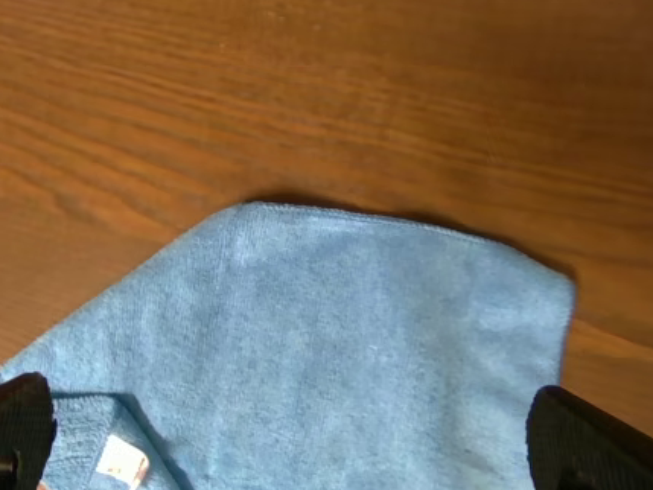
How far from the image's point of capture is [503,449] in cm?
24.7

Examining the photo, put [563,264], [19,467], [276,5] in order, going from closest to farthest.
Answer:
[19,467]
[563,264]
[276,5]

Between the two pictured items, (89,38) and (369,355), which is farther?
(89,38)

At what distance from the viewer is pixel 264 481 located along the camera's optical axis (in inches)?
10.18

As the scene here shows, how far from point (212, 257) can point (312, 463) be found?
0.119 m

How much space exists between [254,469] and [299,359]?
0.207 feet

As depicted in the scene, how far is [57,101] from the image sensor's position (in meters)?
0.286

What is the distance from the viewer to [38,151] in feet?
0.938

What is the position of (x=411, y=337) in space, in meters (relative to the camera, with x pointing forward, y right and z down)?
(0.254, 0.042, 0.046)

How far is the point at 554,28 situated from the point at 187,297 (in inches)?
9.22

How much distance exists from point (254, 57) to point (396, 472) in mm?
233

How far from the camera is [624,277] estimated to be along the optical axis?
0.812 feet

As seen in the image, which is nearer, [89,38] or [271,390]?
[271,390]

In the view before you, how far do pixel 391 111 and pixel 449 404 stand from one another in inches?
5.99

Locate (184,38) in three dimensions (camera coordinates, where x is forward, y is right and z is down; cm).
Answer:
(27.9, -8.2, -12.0)

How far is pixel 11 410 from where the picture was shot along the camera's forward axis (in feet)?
0.259

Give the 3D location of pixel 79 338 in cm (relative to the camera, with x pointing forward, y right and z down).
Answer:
(26.7, -13.8, 5.3)

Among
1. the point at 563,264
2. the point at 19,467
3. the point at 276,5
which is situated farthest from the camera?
the point at 276,5

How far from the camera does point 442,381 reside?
0.251 meters

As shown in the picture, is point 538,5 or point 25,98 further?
point 25,98

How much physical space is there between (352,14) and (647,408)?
24.6 cm

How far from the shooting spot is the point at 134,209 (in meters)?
0.278

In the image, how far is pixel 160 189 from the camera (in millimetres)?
276
